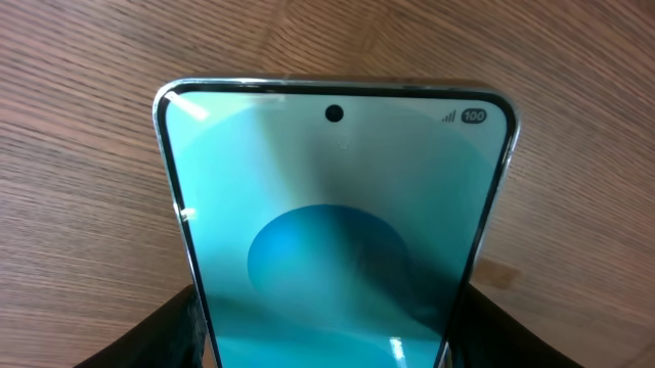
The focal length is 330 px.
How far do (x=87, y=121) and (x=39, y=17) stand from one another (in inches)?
1.39

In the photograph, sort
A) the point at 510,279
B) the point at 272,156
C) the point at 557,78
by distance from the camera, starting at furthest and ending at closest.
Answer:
1. the point at 510,279
2. the point at 557,78
3. the point at 272,156

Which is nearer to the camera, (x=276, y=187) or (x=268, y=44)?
(x=276, y=187)

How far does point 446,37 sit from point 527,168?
8.4 centimetres

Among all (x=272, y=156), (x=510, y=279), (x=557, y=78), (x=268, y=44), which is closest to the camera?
(x=272, y=156)

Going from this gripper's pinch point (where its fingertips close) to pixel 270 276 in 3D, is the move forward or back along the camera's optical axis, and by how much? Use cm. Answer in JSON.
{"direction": "back", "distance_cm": 1.7}

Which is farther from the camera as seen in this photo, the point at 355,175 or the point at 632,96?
the point at 632,96

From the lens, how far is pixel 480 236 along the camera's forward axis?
0.07 meters

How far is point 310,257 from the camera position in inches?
2.96

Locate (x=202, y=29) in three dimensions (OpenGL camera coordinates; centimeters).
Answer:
(-4.6, 5.7, -12.0)

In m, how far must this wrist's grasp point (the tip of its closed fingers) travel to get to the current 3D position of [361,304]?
0.02

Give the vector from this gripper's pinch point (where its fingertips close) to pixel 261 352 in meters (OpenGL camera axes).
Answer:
(-0.018, -0.013, 0.002)

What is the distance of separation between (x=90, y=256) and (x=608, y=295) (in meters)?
0.32

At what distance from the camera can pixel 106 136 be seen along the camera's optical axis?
129mm

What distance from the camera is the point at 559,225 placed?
7.67 inches

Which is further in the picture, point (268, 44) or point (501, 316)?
point (268, 44)

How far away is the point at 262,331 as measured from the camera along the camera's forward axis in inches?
3.40

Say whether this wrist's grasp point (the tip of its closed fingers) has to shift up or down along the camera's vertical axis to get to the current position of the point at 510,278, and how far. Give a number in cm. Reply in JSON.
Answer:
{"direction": "down", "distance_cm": 2.5}

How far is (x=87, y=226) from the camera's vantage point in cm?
14.2

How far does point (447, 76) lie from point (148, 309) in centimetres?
18.1

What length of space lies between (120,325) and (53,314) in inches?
1.13

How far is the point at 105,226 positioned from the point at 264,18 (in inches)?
4.33

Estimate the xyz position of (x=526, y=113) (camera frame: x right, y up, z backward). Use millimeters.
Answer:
(96, 35, -160)

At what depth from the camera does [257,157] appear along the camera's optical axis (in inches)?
2.54

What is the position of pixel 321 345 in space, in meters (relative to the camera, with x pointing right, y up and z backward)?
(-0.002, -0.043, -0.089)

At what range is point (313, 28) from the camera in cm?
12.7

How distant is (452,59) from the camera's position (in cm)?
14.2
